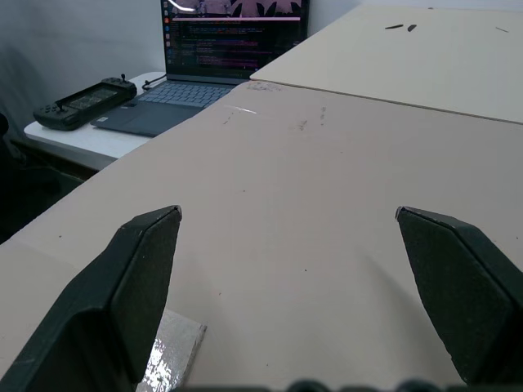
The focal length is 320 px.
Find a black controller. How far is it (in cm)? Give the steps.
Location: (86, 102)
Edges: (43, 125), (134, 84)
Apparent span = √((134 − 43)² + (125 − 84)²) = 100 px
True span ≈ 21.6 cm
Distance from the camera = focal length × true span ÷ apparent span = 320 × 21.6 ÷ 100 = 69.1 cm
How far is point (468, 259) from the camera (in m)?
0.069
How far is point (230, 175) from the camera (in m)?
0.191
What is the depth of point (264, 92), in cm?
29.6
